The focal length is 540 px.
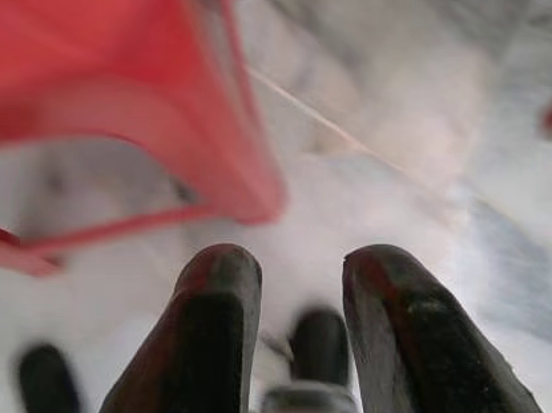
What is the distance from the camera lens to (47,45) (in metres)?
0.24

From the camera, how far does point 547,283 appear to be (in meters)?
0.67

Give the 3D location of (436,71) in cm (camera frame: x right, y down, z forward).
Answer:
(20.6, -17.3, 69.4)

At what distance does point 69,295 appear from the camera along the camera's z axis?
0.67 meters

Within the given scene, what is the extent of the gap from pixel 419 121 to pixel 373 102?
2.51 inches

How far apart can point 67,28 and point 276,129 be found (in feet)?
1.51

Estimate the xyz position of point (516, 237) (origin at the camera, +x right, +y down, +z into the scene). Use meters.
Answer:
(0.302, 0.039, 0.671)

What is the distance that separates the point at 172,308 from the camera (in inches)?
3.00

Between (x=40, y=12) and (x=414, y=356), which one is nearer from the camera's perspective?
(x=414, y=356)

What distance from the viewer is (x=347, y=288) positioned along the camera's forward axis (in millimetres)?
99

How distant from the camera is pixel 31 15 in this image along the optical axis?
0.24 m

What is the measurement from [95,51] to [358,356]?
0.20m

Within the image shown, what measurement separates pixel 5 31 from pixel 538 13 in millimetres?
674

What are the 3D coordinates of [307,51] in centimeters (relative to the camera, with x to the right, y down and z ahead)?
(4.1, -20.0, 70.0)

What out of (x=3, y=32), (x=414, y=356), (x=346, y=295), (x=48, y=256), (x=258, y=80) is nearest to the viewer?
(x=414, y=356)

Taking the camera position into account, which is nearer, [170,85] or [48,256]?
[170,85]

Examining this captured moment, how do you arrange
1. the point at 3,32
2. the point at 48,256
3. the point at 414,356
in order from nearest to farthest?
the point at 414,356 → the point at 3,32 → the point at 48,256

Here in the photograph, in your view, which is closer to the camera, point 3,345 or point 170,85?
point 170,85

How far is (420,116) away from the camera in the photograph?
0.69 m

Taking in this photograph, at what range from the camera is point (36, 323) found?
0.67 metres

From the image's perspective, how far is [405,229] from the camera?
2.208 feet

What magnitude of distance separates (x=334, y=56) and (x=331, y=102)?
2.41 inches

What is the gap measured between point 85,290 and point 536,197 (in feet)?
1.91
